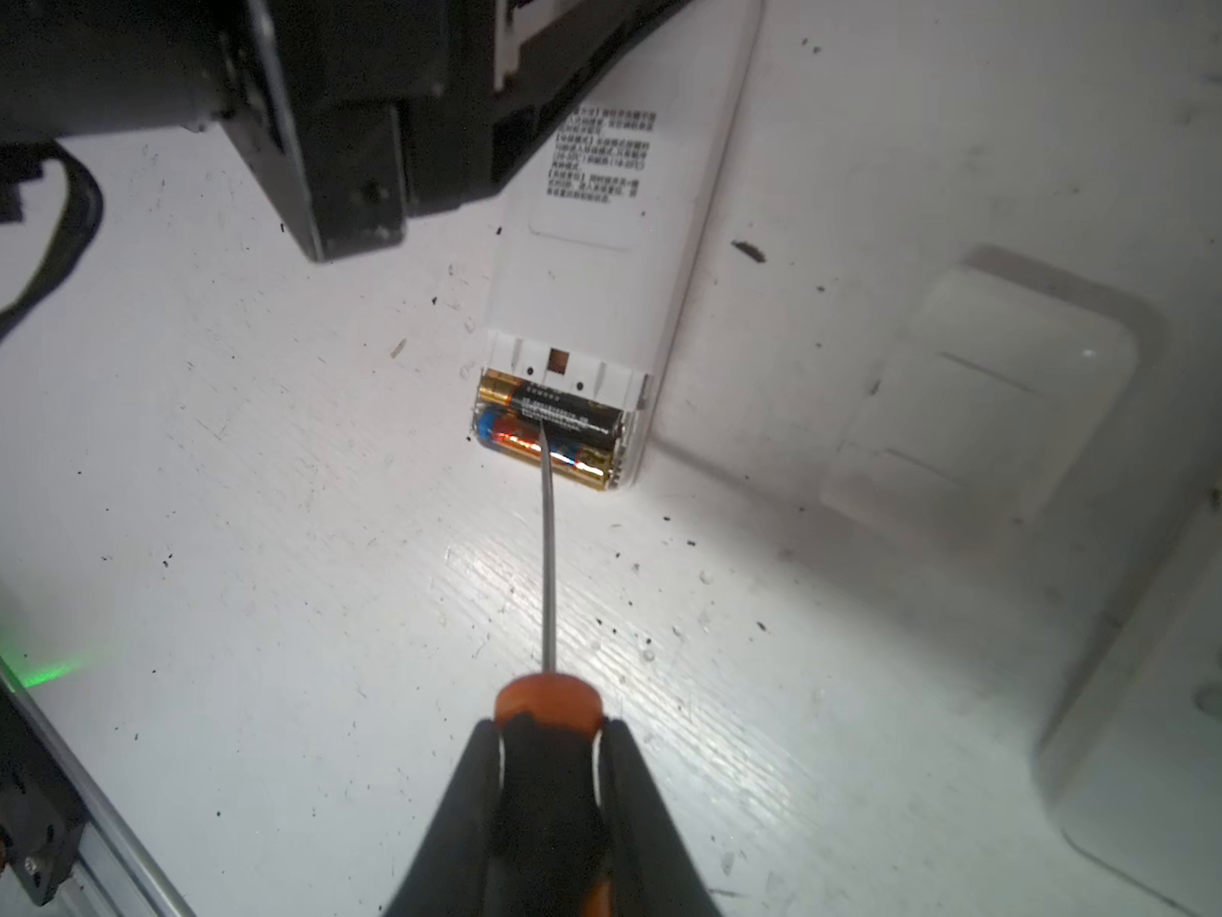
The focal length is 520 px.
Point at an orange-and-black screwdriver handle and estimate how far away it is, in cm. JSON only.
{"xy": [545, 704], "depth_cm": 8.5}
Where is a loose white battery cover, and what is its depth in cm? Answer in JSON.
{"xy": [988, 380], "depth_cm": 11.4}
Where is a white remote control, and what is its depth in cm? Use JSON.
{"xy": [606, 261], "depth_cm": 13.0}
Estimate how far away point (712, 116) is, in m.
0.125
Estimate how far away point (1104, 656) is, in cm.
10.8
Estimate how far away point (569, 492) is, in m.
0.158
